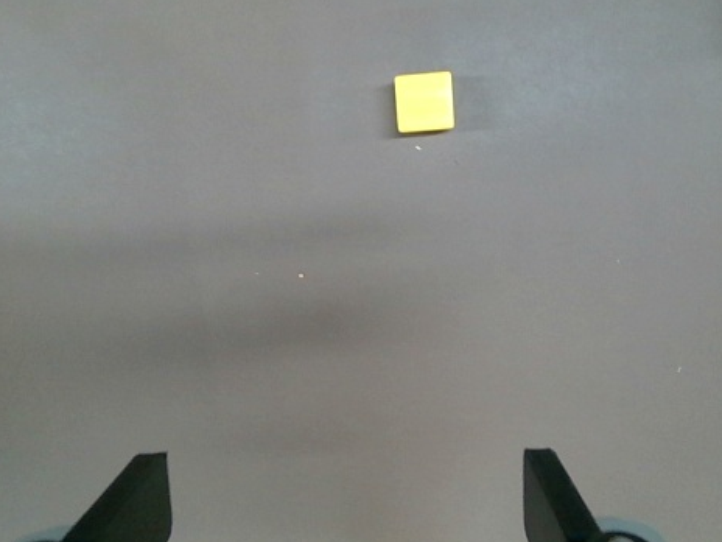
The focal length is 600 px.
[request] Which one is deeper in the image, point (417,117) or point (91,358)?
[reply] point (91,358)
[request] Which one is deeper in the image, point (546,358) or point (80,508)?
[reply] point (80,508)
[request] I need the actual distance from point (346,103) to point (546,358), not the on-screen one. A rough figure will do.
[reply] around 13 in
